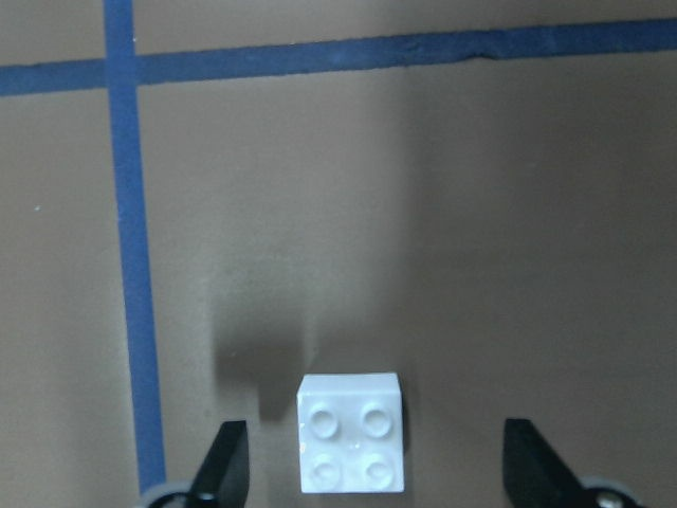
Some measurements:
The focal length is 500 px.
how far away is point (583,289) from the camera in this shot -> about 0.17 meters
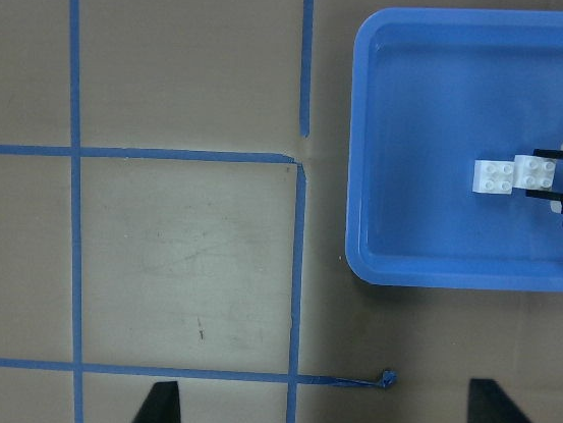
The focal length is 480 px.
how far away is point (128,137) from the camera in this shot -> about 0.50 meters
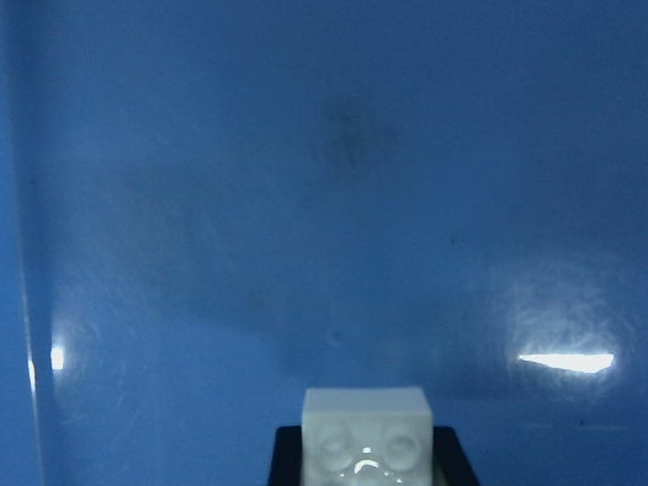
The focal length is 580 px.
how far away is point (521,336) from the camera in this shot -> about 0.19 meters
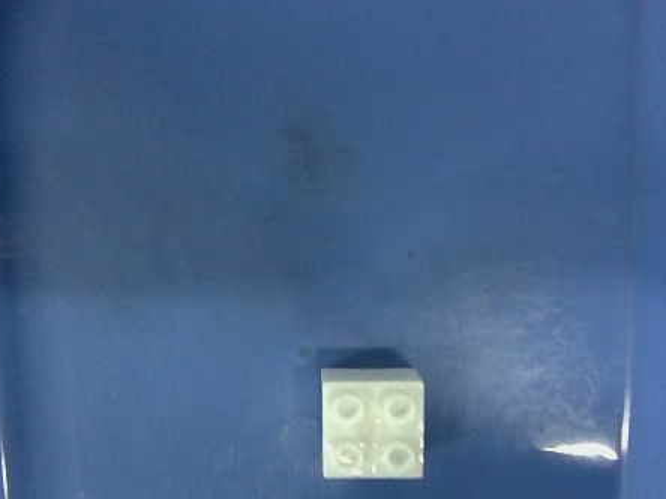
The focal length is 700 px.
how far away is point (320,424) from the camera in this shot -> about 0.23 meters
